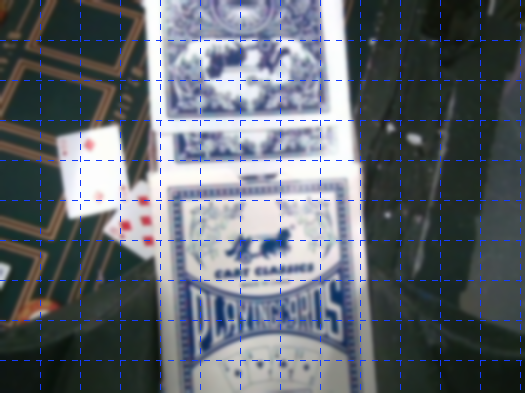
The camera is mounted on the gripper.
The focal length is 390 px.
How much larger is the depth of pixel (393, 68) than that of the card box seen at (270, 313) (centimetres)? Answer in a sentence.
Taking the card box seen at (270, 313) as the reference, pixel (393, 68) is farther away by 33.3cm.
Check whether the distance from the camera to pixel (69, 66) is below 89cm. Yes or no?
yes
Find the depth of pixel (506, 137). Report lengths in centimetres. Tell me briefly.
Pixel (506, 137) appears at a camera distance of 42.9cm.
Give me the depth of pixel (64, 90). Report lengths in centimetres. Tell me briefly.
The camera sees pixel (64, 90) at a depth of 42.0cm.
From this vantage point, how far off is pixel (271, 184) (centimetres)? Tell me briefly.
The distance from the camera to pixel (271, 184) is 12.1cm.
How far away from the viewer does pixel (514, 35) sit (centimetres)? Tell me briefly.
The camera sees pixel (514, 35) at a depth of 46.1cm.
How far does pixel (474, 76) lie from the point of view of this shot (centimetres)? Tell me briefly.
The camera depth at pixel (474, 76) is 44.5cm.
